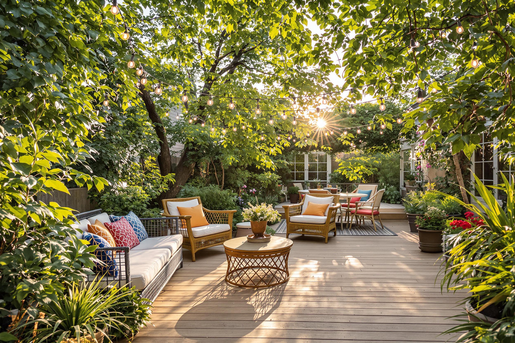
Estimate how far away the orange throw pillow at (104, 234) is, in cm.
305.3
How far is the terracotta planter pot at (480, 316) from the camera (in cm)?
175.7
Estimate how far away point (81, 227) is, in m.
3.035
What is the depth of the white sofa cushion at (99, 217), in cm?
358.2
